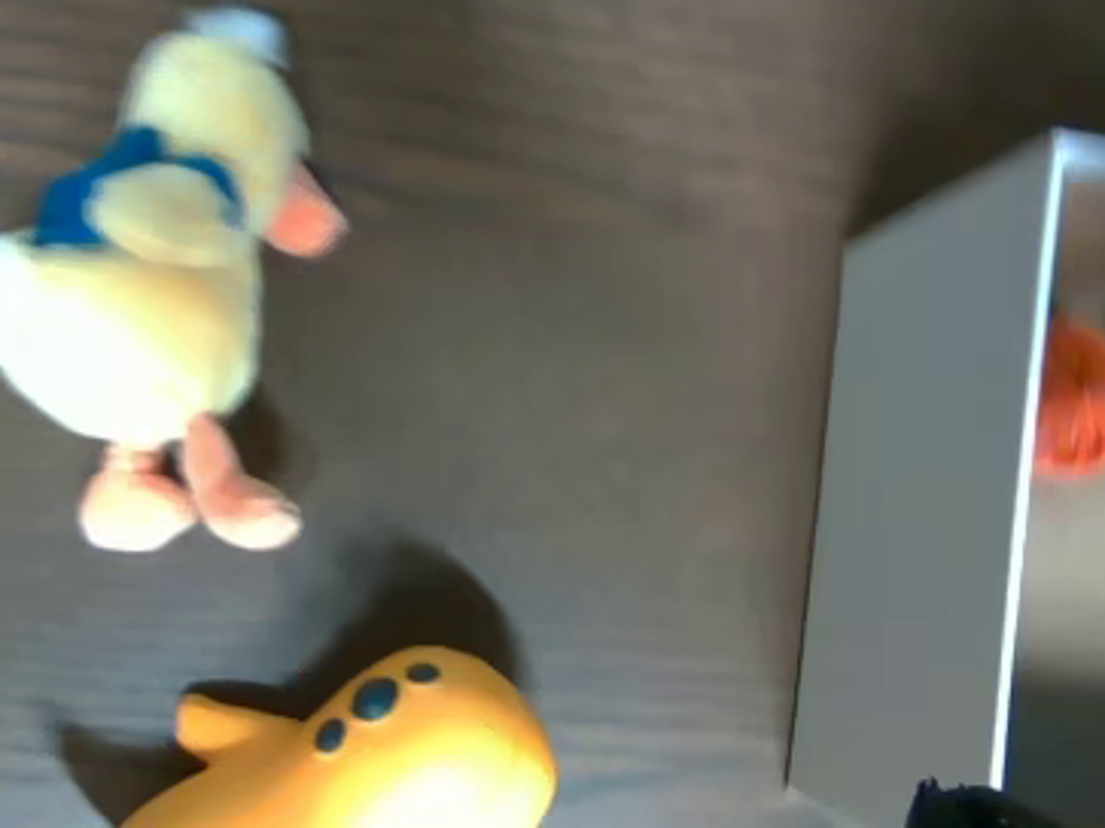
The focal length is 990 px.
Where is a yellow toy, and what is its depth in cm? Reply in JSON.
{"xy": [366, 802], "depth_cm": 25.1}
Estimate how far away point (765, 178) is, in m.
0.338
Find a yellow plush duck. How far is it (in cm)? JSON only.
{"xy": [101, 299], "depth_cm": 24.6}
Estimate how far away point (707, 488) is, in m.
0.331
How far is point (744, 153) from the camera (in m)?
0.337
